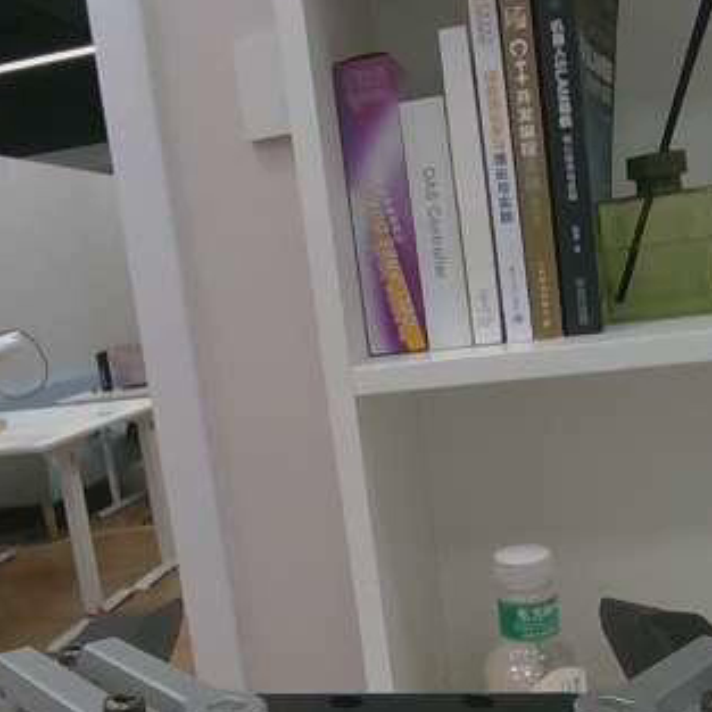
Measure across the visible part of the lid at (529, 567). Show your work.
Physical size ≈ 3.9 cm
Edges: (494, 567), (551, 567)
Size in pixels = 551 - 494 = 57 px
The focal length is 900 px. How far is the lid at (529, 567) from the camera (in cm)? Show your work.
Depth = focal length × physical size / size in pixels = 900 × 3.9 / 57 = 61.6 cm
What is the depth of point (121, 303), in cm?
639.7
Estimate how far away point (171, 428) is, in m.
0.882
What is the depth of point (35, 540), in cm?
462.4
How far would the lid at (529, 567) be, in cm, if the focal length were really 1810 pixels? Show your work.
Depth = focal length × physical size / size in pixels = 1810 × 3.9 / 57 = 123.8 cm
